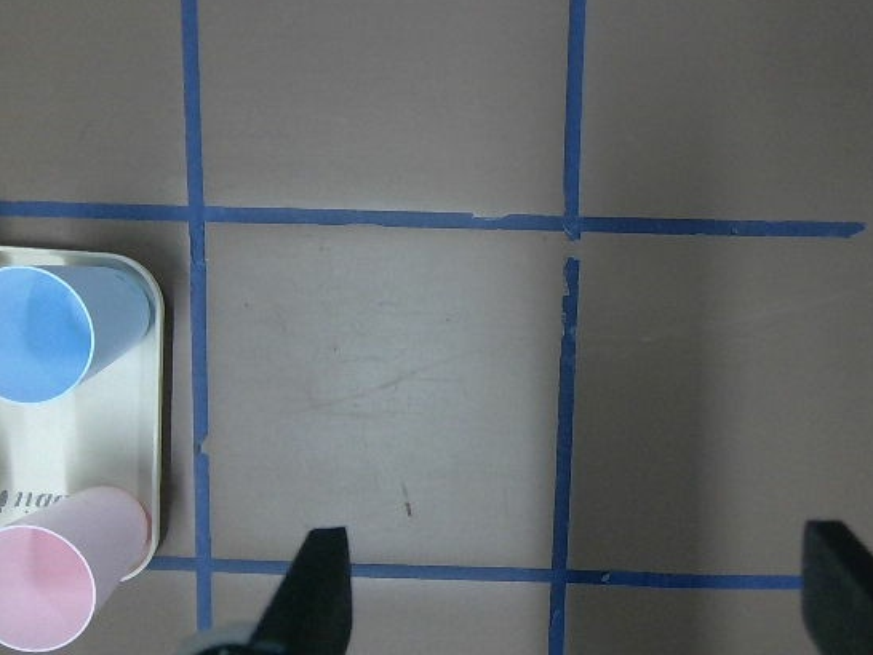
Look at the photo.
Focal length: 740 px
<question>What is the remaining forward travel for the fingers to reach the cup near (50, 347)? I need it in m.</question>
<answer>0.291 metres.</answer>
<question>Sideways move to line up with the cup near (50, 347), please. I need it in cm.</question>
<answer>30.0 centimetres to the left.</answer>
